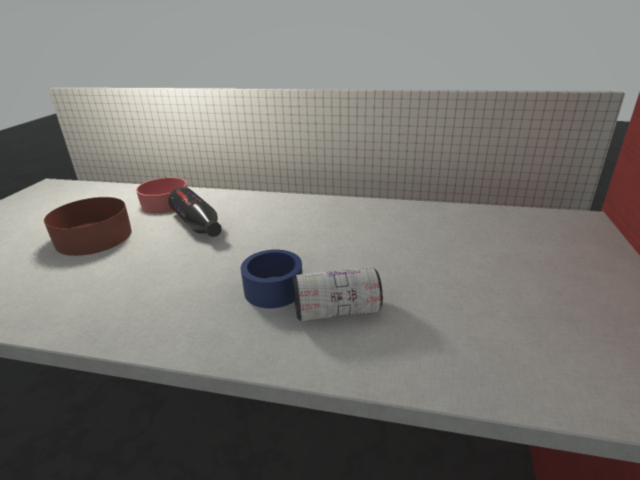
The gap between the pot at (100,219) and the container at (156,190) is 6 centimeters.
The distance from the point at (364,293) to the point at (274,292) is 14 centimeters.
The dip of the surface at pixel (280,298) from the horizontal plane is 90°.
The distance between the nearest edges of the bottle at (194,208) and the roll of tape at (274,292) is 15 centimeters.
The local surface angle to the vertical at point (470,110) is 0°.
